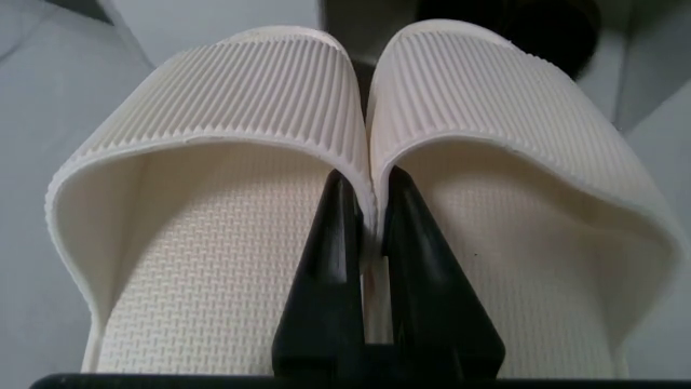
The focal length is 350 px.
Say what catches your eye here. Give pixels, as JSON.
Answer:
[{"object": "cream slippers", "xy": [340, 119]}]

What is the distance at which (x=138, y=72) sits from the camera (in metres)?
0.91
